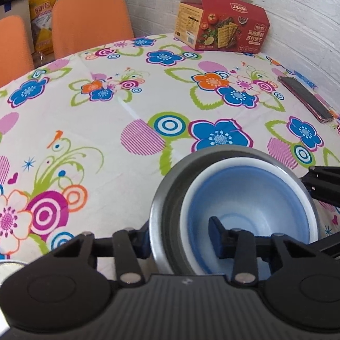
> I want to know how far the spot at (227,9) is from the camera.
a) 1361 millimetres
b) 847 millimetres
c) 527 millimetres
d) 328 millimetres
d
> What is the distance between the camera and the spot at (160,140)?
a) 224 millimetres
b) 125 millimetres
a
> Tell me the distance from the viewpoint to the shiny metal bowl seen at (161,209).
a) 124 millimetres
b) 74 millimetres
a
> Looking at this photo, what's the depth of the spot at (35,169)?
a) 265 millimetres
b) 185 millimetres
b
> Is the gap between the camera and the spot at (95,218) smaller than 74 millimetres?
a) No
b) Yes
a
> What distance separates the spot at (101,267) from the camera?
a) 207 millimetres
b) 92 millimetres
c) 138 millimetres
c
